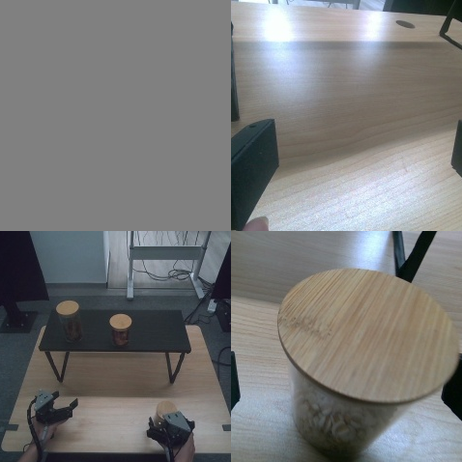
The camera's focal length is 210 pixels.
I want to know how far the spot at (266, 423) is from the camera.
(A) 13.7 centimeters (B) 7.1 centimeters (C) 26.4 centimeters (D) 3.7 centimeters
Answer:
(A) 13.7 centimeters
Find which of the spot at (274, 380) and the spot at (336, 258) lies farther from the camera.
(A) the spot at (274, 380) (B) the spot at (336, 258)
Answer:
(B) the spot at (336, 258)
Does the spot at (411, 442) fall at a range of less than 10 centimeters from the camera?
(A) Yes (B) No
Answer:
(B) No
